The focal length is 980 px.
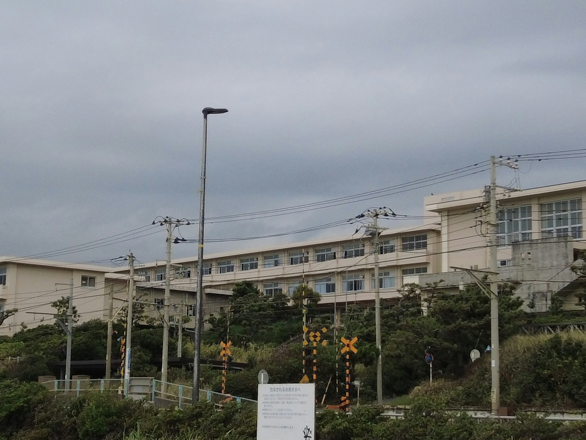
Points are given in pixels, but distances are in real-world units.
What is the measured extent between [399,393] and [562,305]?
48.1 ft

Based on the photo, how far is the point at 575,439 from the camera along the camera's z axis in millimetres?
16151

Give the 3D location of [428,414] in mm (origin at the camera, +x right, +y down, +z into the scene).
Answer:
(2508, 3610, 18405)

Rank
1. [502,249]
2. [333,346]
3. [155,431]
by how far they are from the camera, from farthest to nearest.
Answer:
[502,249]
[333,346]
[155,431]

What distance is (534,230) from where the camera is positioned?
72.8 m

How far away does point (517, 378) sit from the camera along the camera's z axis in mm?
42731

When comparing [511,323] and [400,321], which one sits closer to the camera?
[511,323]

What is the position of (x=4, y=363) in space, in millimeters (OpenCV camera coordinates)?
(-19830, 9823, 66618)

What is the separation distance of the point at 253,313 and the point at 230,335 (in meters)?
2.51

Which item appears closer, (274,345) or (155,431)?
(155,431)

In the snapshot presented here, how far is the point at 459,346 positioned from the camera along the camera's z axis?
5091 centimetres

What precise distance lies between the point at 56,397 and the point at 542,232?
5159cm

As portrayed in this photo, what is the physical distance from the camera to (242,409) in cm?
2210

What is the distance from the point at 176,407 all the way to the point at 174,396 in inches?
776

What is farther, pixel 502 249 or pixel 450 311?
pixel 502 249

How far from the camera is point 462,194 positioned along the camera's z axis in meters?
78.9

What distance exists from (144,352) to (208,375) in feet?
29.8

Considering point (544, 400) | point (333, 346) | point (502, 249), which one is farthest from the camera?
point (502, 249)

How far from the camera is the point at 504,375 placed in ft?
149

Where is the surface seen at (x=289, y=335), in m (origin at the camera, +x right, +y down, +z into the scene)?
(-0.29, 8.79, 74.96)

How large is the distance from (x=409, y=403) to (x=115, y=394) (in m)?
8.88

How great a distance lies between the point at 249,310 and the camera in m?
76.6

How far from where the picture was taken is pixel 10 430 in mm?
26359
